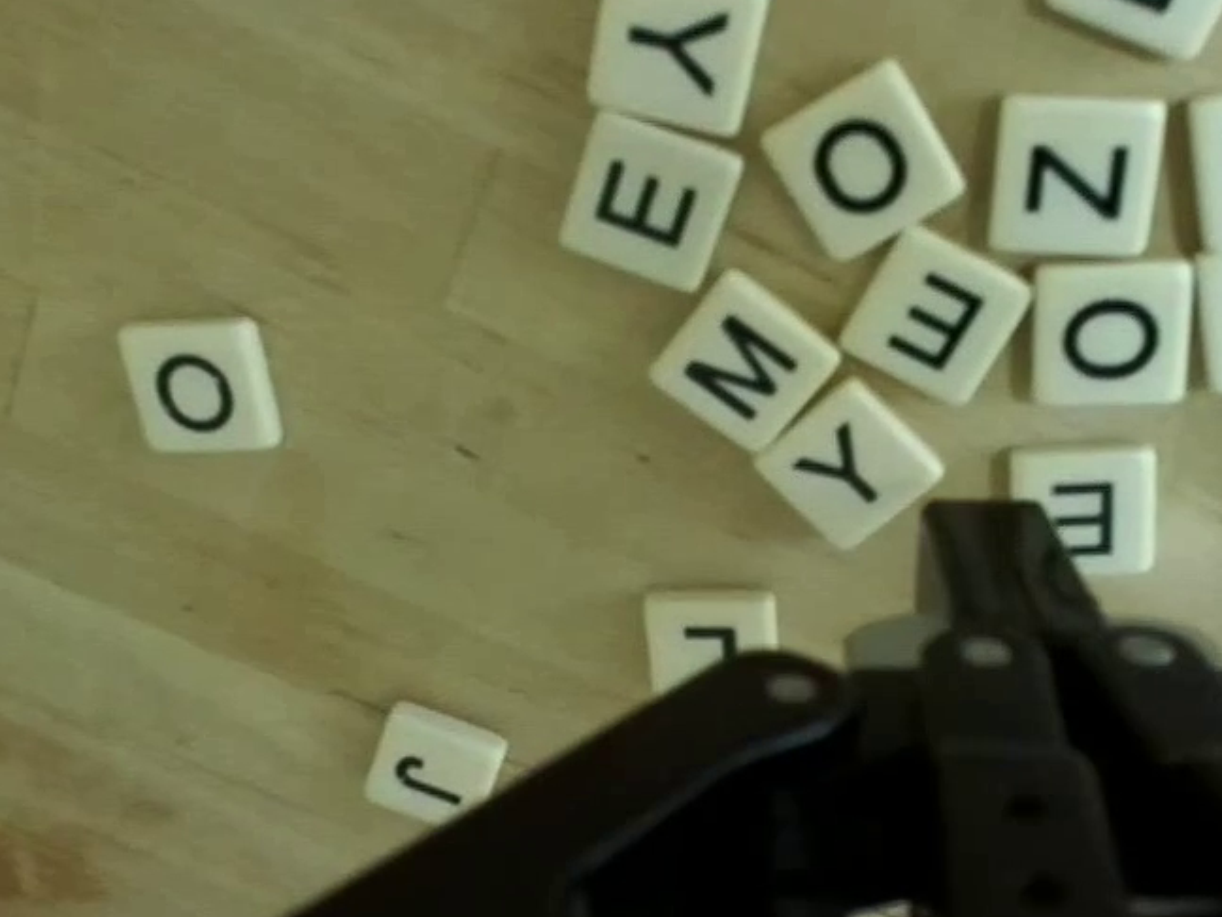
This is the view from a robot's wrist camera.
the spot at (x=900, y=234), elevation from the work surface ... 0 in
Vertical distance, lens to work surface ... 7 in
